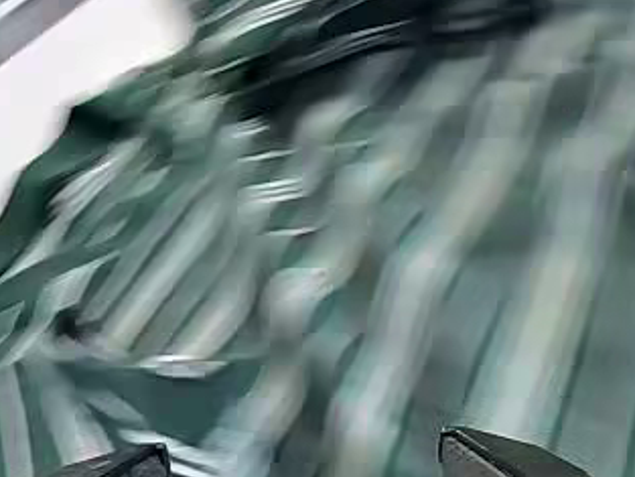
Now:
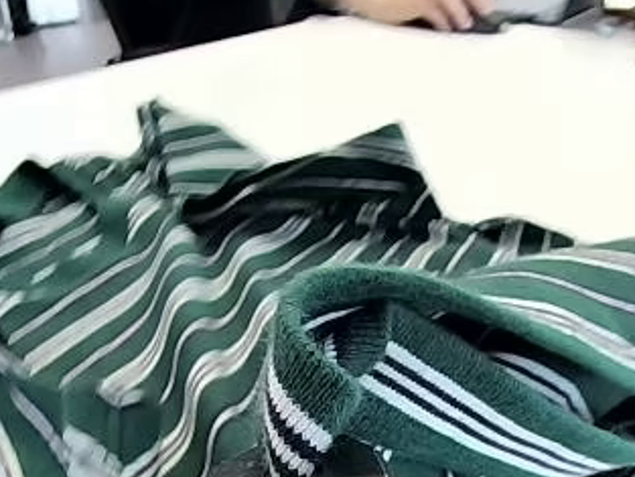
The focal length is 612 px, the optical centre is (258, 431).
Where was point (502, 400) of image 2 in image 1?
moved
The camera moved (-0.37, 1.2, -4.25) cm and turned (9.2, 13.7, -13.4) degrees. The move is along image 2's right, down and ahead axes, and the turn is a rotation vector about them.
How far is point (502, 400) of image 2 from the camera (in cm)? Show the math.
In image 1: it moved, so can't triangulate
Depth: about 10.3 cm
